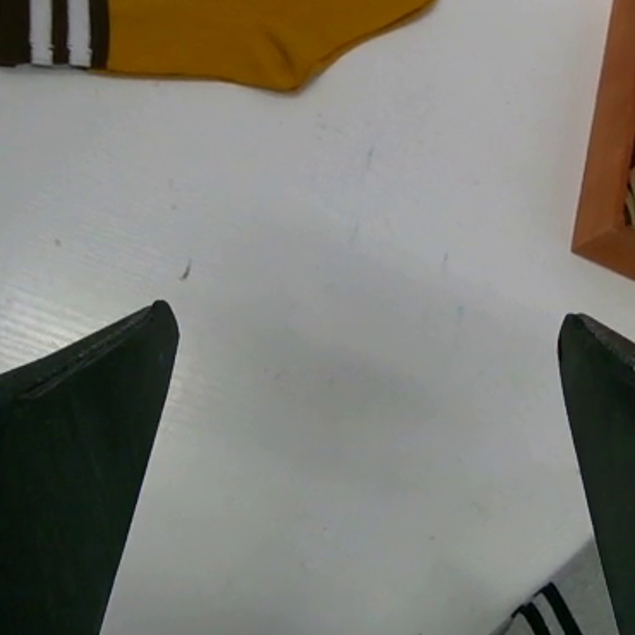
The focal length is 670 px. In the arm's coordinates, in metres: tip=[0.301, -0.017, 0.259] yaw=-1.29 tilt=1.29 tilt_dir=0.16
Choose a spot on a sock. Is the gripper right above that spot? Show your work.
Sock: at (266, 26)
Going straight down, the gripper lands at: (207, 436)
Offset right in the image ≈ 0.006 m
Offset up in the image ≈ 0.263 m
Image right, in the arm's axes = (cos(yaw), sin(yaw)) = (cos(-1.29), sin(-1.29)) = (0.277, -0.961)
Image up, in the arm's axes = (-sin(yaw), cos(yaw)) = (0.961, 0.277)
Move = offset right × image right + offset up × image up = 0.006 × (0.277, -0.961) + 0.263 × (0.961, 0.277) = (0.254, 0.067) m
Goal = tip + move = (0.301, -0.017) + (0.254, 0.067) = (0.555, 0.050) m
Distance to move = √(0.254² + 0.067²) = 0.263 m
Lined up (within 0.02 m)? 0.263 ≥ 0.02, so no
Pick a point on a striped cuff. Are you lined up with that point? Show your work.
Striped cuff: at (45, 2)
Going straight down, the gripper lands at: (207, 436)
Offset right in the image ≈ -0.125 m
Offset up in the image ≈ 0.240 m
Image right, in the arm's axes = (cos(yaw), sin(yaw)) = (cos(-1.29), sin(-1.29)) = (0.277, -0.961)
Image up, in the arm's axes = (-sin(yaw), cos(yaw)) = (0.961, 0.277)
Move = offset right × image right + offset up × image up = -0.125 × (0.277, -0.961) + 0.240 × (0.961, 0.277) = (0.196, 0.187) m
Goal = tip + move = (0.301, -0.017) + (0.196, 0.187) = (0.497, 0.170) m
Distance to move = √(0.196² + 0.187²) = 0.271 m
Lined up (within 0.02 m)? 0.271 ≥ 0.02, so no
